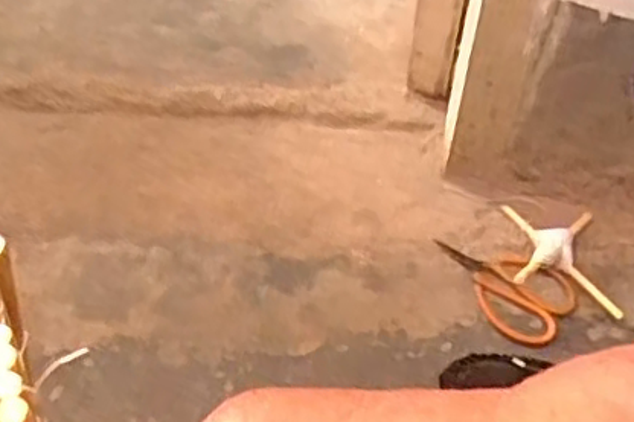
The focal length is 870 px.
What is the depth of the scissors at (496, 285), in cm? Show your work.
Edge pixels: (434, 242), (576, 291)
Real size across the view ≈ 12.7 cm
Size in the image = √((576 − 434)² + (291 − 242)²) = 150 px
Depth = focal length × real size / size in the image = 870 × 12.7 / 150 = 73.7 cm
